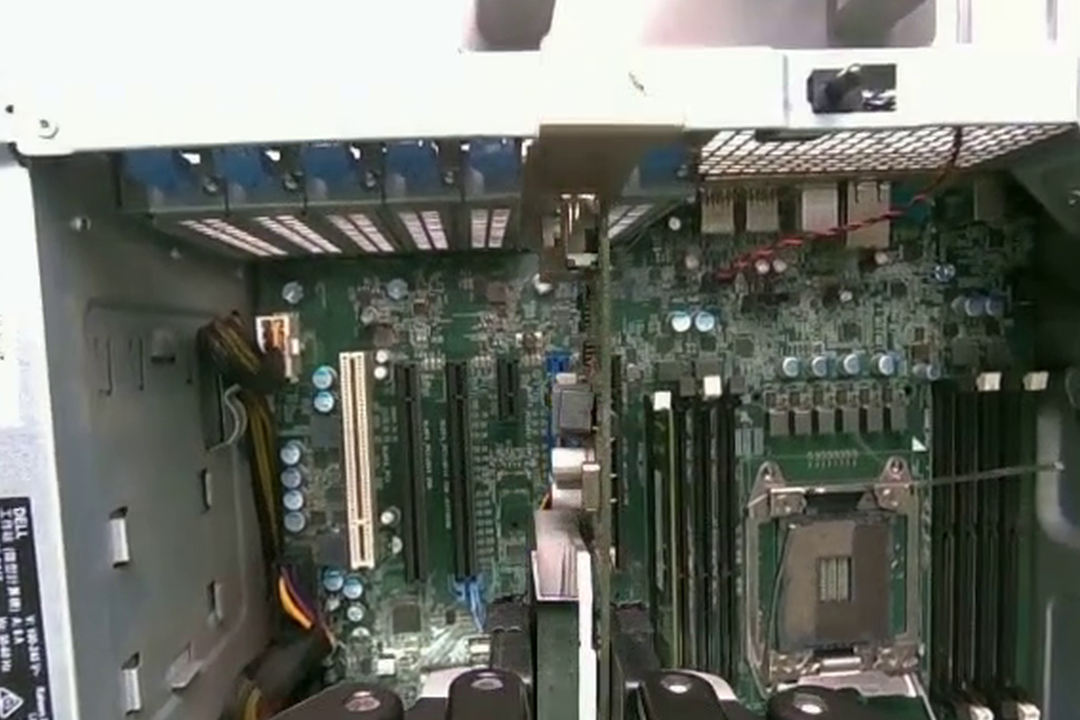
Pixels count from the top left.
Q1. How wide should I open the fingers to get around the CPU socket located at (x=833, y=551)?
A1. The real-world width of the CPU socket located at (x=833, y=551) is close to 77 mm.

